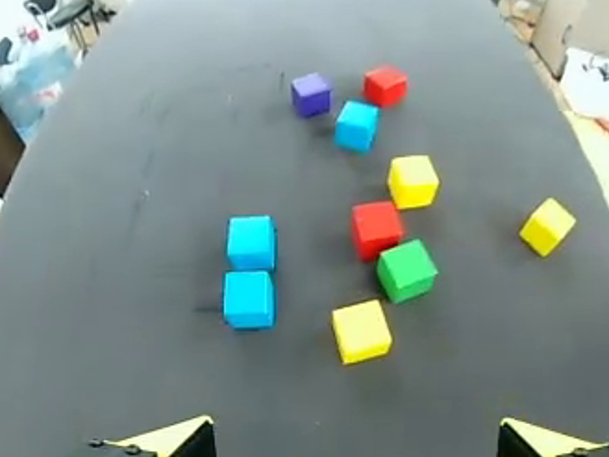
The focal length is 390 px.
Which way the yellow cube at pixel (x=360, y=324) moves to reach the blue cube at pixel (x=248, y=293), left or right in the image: left.
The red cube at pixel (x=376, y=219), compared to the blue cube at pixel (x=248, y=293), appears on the right side in the image.
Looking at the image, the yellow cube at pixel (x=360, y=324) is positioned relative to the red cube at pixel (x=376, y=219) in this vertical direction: down.
